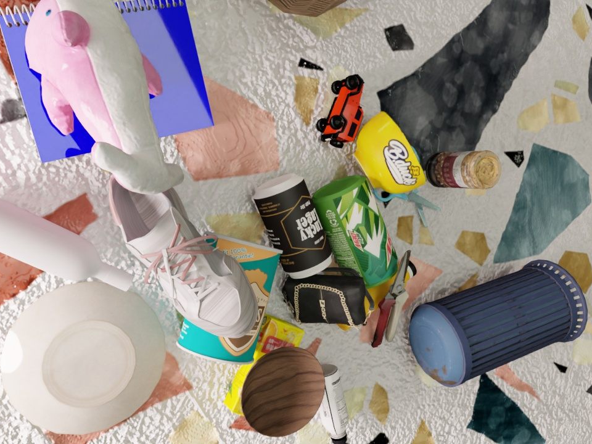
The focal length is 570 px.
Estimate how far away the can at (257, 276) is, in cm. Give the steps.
Opposite edges: (244, 241), (213, 360)
True size ≈ 15.4 cm
Size in pixels = √((244 − 213)² + (360 − 241)²) = 123 px
Distance = focal length × true size ÷ size in pixels = 570 × 15.4 ÷ 123 = 71.4 cm
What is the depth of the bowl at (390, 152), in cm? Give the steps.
Opposite edges: (368, 120), (411, 190)
True size ≈ 11.6 cm
Size in pixels = √((411 − 368)² + (190 − 120)²) = 82 px
Distance = focal length × true size ÷ size in pixels = 570 × 11.6 ÷ 82 = 80.6 cm
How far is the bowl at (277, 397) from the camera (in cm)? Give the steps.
Opposite edges: (282, 346), (282, 436)
True size ≈ 11.7 cm
Size in pixels = 436 − 346 = 90 px
Distance = focal length × true size ÷ size in pixels = 570 × 11.7 ÷ 90 = 74.1 cm
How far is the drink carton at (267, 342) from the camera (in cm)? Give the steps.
Opposite edges: (287, 322), (239, 415)
True size ≈ 14.3 cm
Size in pixels = √((287 − 239)² + (415 − 322)²) = 105 px
Distance = focal length × true size ÷ size in pixels = 570 × 14.3 ÷ 105 = 77.6 cm
